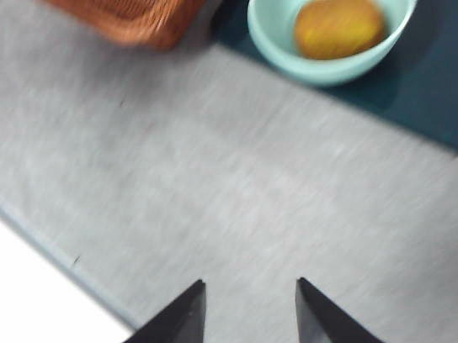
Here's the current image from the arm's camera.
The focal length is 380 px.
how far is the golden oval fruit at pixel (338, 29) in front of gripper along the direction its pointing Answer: Around 0.207 m
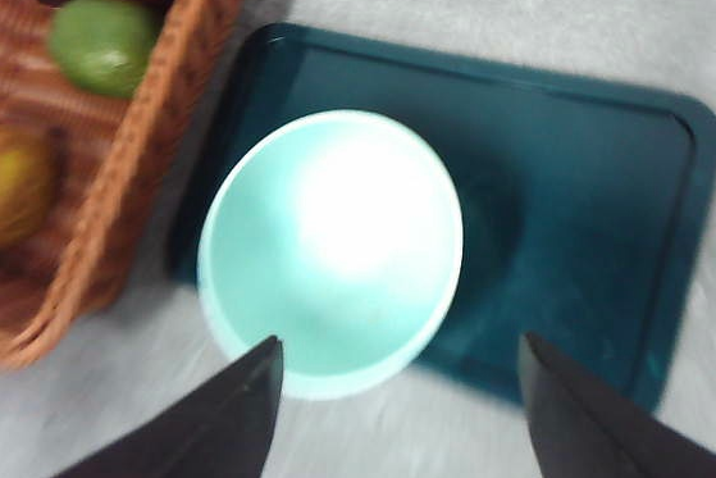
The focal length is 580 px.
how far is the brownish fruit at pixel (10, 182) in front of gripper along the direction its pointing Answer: Around 0.193 m
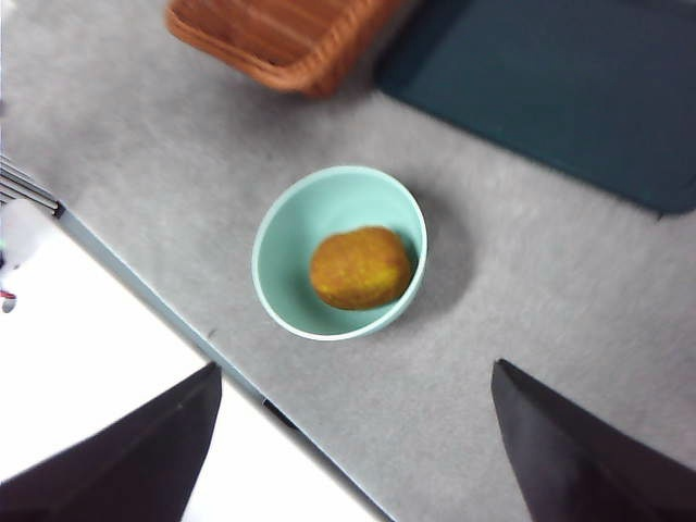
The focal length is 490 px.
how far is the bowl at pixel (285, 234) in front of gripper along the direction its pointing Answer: Around 0.231 m
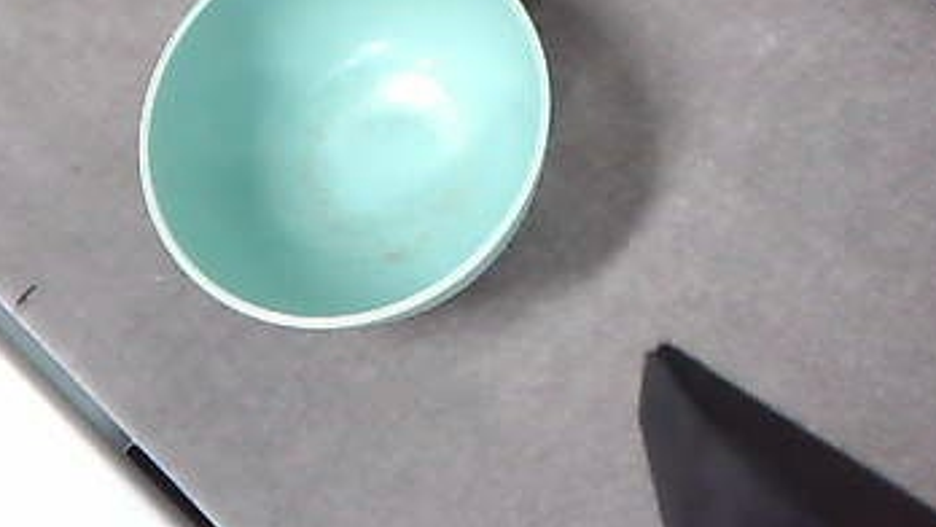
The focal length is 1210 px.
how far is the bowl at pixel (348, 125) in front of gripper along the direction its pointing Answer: Around 0.258 m
